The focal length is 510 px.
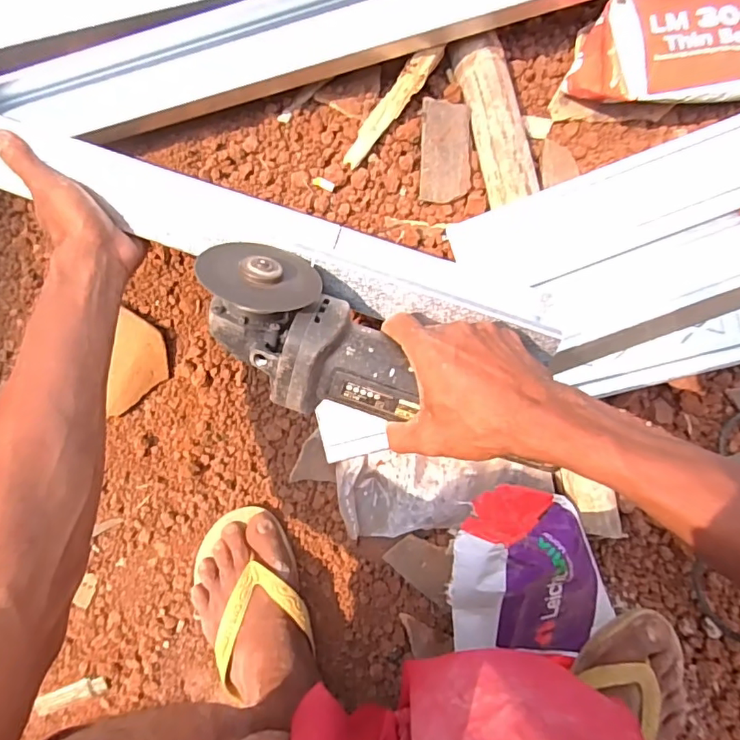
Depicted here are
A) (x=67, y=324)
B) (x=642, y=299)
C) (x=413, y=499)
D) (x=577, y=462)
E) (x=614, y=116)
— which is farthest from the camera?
(x=614, y=116)

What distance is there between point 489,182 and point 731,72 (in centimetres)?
24.1

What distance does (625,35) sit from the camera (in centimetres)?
46.2

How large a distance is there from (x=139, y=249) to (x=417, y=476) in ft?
1.016

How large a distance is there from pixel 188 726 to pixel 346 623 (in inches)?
11.52

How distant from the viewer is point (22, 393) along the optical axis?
0.302m

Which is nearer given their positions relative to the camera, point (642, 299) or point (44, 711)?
point (642, 299)

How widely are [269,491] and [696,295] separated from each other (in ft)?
1.369

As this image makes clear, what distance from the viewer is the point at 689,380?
0.522m

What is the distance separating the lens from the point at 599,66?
1.594 ft

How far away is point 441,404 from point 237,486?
0.279m

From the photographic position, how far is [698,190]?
0.448m

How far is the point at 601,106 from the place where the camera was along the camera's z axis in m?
0.532

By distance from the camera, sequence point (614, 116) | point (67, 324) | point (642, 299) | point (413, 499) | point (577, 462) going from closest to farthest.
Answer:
1. point (577, 462)
2. point (67, 324)
3. point (642, 299)
4. point (413, 499)
5. point (614, 116)

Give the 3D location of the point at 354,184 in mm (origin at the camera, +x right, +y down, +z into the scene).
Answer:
(-16, -193, 522)

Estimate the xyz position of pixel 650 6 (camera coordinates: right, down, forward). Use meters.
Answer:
(0.257, -0.333, 0.463)

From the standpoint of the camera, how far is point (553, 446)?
0.288m

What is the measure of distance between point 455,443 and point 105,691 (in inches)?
17.66

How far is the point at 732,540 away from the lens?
25.6 centimetres

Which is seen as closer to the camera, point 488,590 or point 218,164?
point 488,590

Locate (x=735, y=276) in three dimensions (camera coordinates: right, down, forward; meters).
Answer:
(0.296, -0.077, 0.426)

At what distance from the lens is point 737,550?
25.7 cm

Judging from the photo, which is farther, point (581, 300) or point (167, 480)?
point (167, 480)
